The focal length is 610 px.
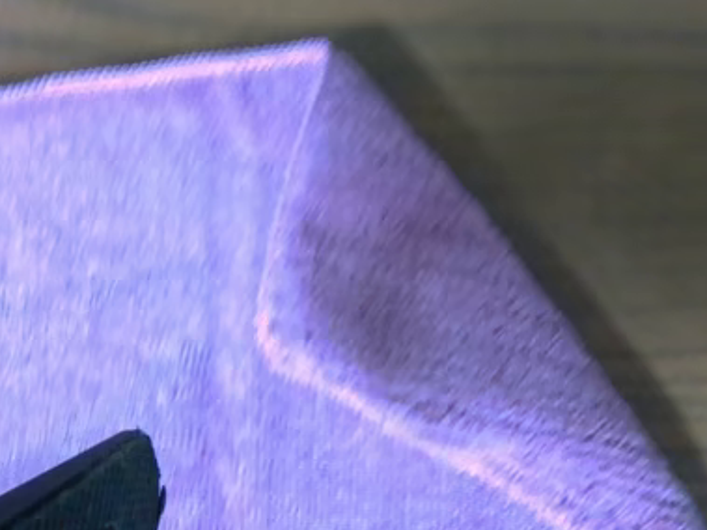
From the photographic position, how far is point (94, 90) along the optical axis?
0.645 feet

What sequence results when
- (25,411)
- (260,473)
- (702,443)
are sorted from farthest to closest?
(25,411)
(260,473)
(702,443)

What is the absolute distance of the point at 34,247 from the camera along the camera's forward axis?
0.660 feet

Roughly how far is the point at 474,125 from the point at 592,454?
3.57 inches

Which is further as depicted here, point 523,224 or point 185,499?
point 185,499

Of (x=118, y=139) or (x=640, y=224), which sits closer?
(x=640, y=224)

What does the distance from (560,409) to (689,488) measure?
40 millimetres

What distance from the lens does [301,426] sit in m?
0.174

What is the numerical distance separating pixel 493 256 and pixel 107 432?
0.126 meters

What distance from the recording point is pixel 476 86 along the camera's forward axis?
16.3cm

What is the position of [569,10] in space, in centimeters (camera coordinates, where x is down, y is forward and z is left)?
(-6.9, 15.6, -5.9)

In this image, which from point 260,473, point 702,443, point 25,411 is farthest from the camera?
point 25,411

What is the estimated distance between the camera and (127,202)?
19.2cm

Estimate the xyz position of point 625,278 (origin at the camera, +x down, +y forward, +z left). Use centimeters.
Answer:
(0.4, 15.0, -7.1)

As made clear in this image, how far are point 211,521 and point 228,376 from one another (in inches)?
1.64

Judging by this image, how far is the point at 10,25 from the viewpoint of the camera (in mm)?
209

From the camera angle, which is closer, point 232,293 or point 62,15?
point 232,293

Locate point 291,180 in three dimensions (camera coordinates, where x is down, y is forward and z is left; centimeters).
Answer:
(-2.3, 16.4, 1.6)

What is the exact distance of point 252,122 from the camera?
18.1 centimetres

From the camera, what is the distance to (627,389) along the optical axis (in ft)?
0.486

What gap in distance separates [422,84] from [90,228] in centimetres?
10.9

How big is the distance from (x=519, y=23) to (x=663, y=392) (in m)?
0.106

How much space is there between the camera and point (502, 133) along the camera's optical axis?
0.161m
